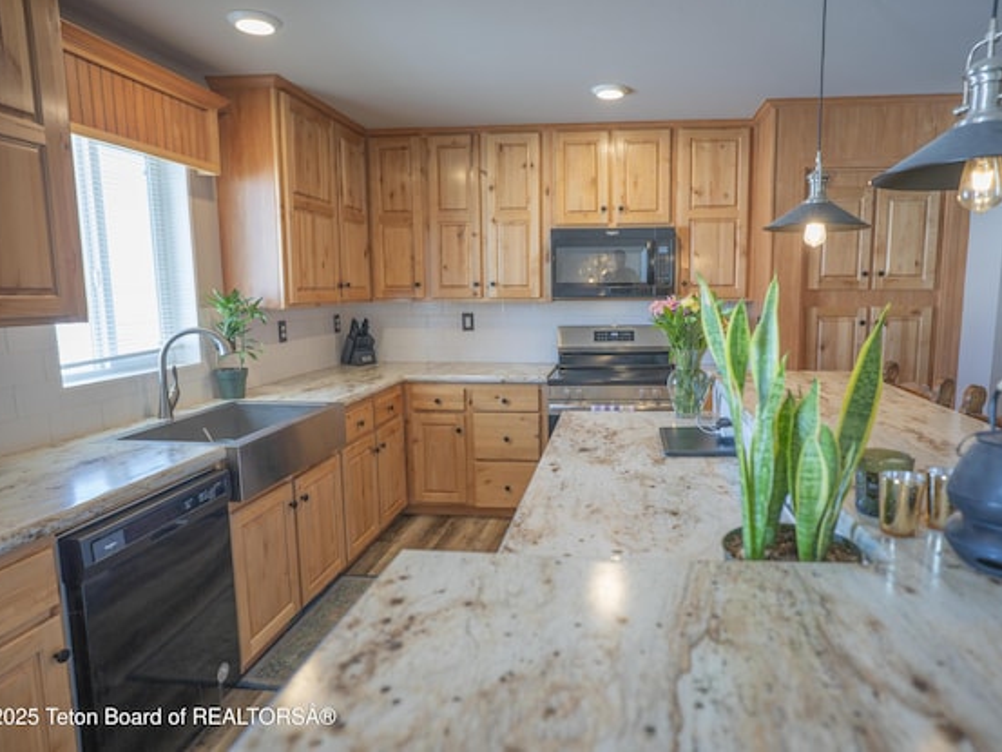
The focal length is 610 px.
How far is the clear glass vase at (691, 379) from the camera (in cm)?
210.5
